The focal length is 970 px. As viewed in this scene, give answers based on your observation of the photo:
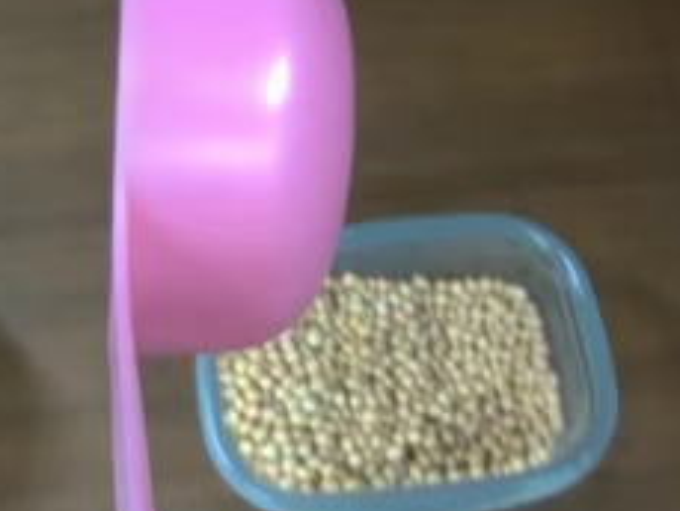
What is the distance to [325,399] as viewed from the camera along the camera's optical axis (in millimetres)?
397

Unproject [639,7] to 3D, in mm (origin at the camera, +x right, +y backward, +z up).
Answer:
(153, -544, 130)

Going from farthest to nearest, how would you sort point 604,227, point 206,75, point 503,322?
point 604,227 > point 503,322 > point 206,75

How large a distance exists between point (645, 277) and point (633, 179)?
0.170 ft

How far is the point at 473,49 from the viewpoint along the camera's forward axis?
535mm

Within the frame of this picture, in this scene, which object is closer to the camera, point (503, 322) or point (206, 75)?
point (206, 75)

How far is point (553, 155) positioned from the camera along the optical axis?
0.510 m

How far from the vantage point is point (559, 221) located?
497mm

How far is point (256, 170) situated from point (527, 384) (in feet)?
1.121

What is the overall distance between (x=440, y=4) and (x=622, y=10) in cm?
9.3

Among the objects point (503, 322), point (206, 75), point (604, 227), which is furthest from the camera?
point (604, 227)

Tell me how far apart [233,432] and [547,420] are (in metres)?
0.133

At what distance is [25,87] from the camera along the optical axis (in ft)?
1.731

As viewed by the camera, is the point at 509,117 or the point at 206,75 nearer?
the point at 206,75

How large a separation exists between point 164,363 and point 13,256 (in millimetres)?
103

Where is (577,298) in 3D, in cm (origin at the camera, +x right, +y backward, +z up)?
(9.1, -40.5, -1.7)

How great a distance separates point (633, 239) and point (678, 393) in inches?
3.01

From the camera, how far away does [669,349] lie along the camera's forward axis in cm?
47.2

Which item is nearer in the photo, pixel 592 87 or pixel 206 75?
pixel 206 75

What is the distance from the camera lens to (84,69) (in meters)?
0.531

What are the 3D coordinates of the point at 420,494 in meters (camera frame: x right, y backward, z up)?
(0.029, -0.375, -0.091)

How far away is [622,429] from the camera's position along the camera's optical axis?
45.7 cm

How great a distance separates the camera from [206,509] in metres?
0.439
